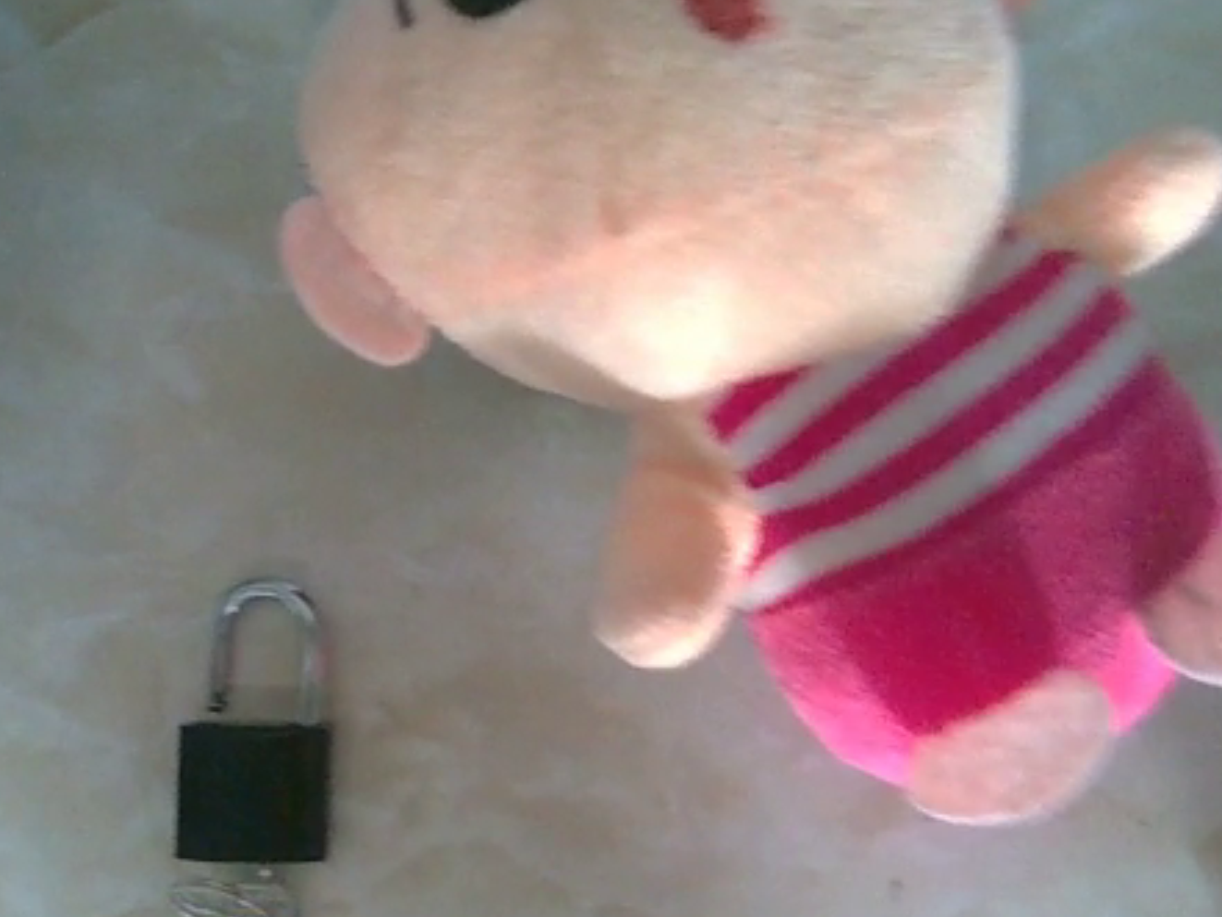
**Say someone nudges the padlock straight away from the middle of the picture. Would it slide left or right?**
Left.

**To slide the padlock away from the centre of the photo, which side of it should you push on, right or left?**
Right.

